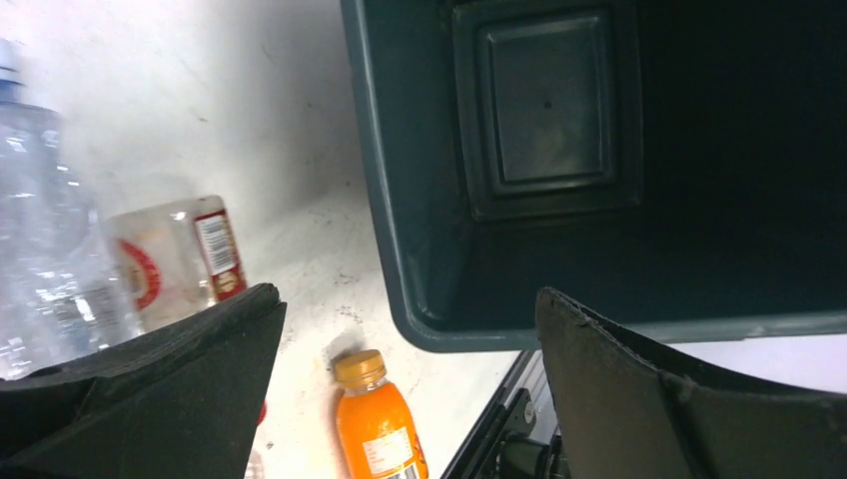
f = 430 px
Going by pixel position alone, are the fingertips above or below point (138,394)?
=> above
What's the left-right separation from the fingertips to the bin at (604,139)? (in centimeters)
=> right 21.4 cm
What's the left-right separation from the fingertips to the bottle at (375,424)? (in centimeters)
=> left 3.1 cm
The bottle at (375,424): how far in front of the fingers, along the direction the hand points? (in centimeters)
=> 2.3 cm
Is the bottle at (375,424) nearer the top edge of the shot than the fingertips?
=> no
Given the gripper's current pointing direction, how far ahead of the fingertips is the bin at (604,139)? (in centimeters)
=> 33.2 cm
